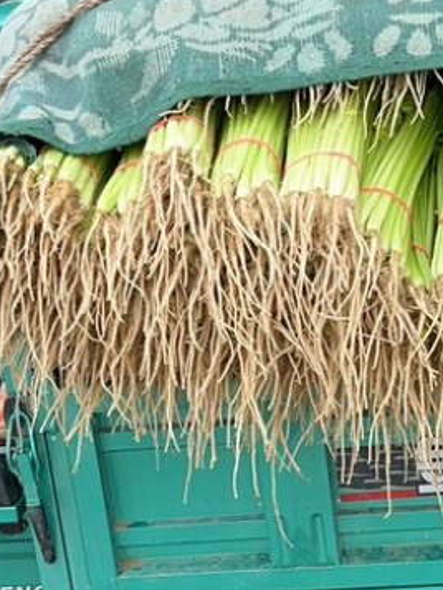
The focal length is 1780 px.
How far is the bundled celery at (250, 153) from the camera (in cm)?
267.2
